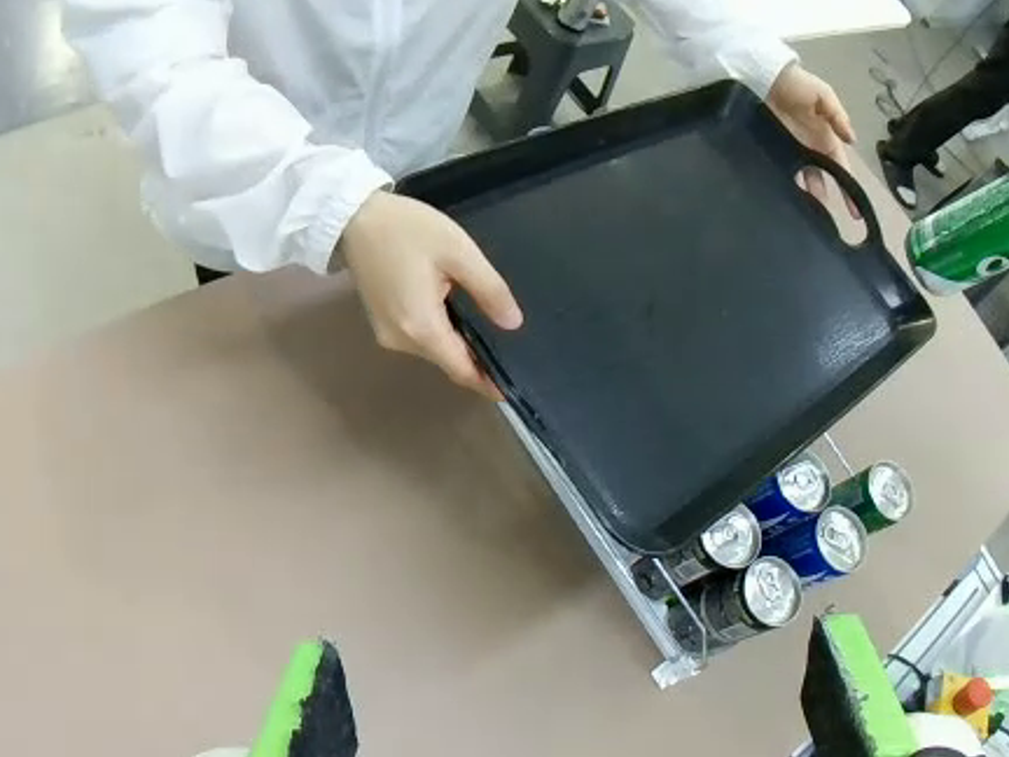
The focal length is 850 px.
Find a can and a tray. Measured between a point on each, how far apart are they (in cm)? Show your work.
Can: pixel (996, 213), depth ≈ 43.7 cm
Tray: pixel (701, 309), depth ≈ 59.3 cm
Difference in the image plane ≈ 15.9 cm
Depth difference = 59.3 - 43.7 = 15.6 cm
Total distance = sqrt(difference in the image plane^2 + depth difference^2) = sqrt(15.9^2 + 15.6^2) = 22.3 cm
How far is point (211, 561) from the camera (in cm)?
58.1
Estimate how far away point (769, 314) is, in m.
0.617
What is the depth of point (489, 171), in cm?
56.4
